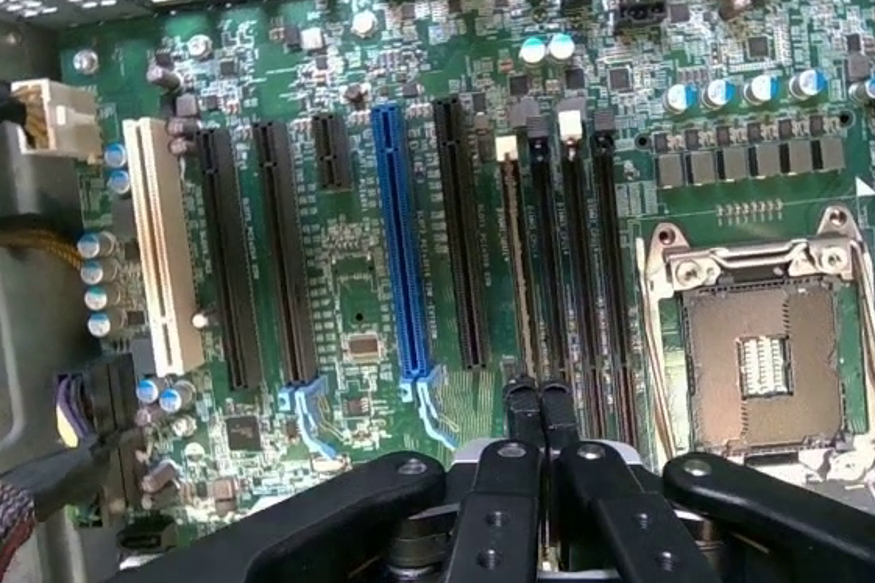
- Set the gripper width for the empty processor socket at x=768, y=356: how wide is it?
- ~4.7 cm
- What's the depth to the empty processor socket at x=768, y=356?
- ~20.4 cm
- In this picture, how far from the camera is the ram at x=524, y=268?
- ~20.6 cm
